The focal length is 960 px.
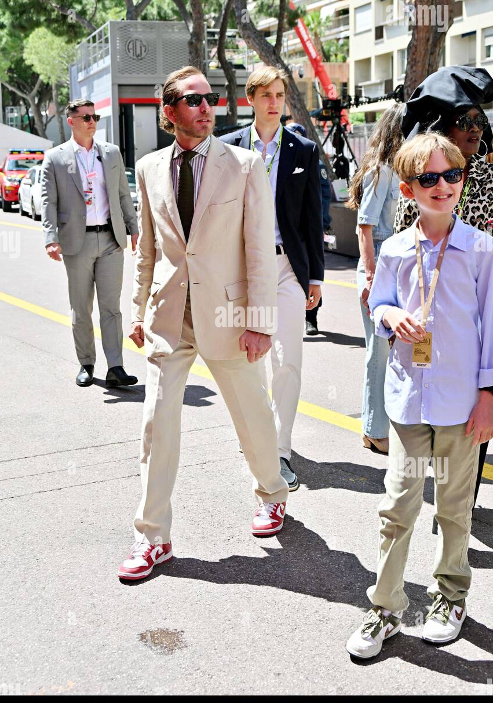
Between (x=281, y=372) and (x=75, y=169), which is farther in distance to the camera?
(x=75, y=169)

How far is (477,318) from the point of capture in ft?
10.5

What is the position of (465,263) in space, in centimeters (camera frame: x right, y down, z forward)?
(72, -29, 314)

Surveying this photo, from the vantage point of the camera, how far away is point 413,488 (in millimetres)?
3212

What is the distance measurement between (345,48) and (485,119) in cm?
7103

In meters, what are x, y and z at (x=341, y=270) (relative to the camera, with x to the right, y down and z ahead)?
(1.43, -1.21, 14.41)

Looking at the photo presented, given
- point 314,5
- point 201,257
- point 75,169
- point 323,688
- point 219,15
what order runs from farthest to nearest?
1. point 314,5
2. point 219,15
3. point 75,169
4. point 201,257
5. point 323,688

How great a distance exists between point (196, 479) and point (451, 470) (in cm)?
208

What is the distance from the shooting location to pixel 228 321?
3.97 m

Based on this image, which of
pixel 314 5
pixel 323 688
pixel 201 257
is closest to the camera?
pixel 323 688

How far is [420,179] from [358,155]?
94.6ft

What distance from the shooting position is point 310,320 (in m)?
9.42

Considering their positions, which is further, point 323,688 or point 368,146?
point 368,146

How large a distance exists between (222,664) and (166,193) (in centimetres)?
187

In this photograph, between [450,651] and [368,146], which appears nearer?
[450,651]

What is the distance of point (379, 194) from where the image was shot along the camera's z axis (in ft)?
17.3

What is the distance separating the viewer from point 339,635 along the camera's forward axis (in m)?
3.40

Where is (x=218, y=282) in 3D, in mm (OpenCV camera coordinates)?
(-115, -284, 3941)

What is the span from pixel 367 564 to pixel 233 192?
164cm

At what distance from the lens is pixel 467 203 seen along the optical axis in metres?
4.08

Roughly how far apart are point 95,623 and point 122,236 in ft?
13.9

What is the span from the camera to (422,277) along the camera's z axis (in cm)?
319

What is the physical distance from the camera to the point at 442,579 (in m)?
3.43
